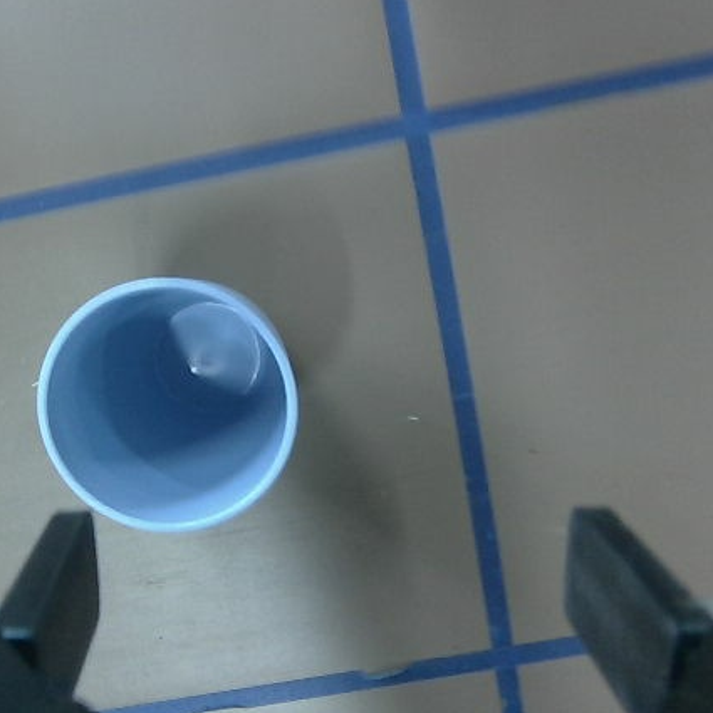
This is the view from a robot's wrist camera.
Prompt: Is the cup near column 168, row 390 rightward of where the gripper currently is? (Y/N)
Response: N.

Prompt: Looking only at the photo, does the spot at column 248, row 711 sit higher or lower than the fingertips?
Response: Lower.

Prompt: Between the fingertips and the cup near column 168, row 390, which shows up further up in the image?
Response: The cup near column 168, row 390.

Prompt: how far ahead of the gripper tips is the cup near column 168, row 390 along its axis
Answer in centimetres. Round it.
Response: Around 18 centimetres.

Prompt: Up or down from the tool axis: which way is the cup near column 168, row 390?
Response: Down.

